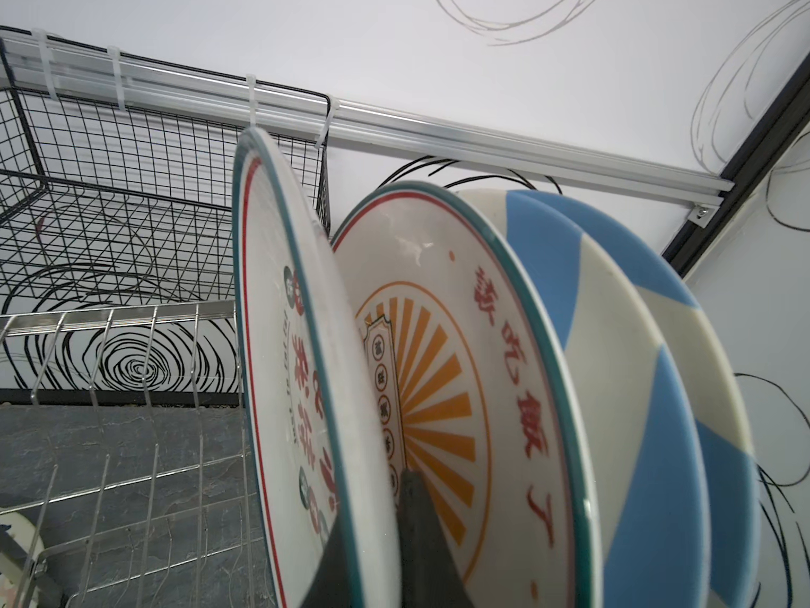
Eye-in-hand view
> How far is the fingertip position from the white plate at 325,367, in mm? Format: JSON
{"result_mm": 47}
